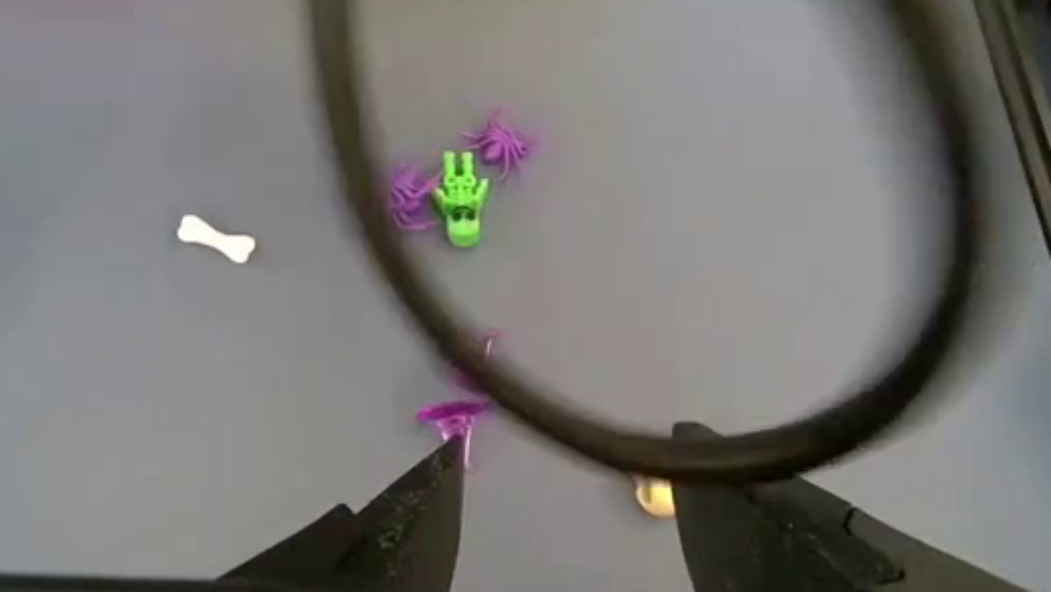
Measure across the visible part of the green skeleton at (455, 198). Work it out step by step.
True size ≈ 1.7 cm
Opposite edges: (433, 194), (483, 203)
Size in the image = √((483 - 433)² + (203 - 194)²) = 51 px
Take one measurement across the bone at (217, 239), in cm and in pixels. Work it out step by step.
True size ≈ 2.6 cm
Opposite edges: (179, 225), (250, 252)
Size in the image = √((250 - 179)² + (252 - 225)²) = 76 px
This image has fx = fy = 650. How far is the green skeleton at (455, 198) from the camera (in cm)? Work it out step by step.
Distance from the camera = focal length · true size / size in the image = 650 · 1.7 / 51 = 21.7 cm
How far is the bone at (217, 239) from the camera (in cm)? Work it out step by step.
Distance from the camera = focal length · true size / size in the image = 650 · 2.6 / 76 = 22.2 cm
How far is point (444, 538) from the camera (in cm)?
8.3
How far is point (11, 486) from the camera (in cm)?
18.2
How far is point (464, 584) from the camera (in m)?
0.187
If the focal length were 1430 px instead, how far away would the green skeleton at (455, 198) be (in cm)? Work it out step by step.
Distance from the camera = focal length · true size / size in the image = 1430 · 1.7 / 51 = 47.7 cm
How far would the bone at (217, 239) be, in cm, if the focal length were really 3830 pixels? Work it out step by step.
Distance from the camera = focal length · true size / size in the image = 3830 · 2.6 / 76 = 131.0 cm
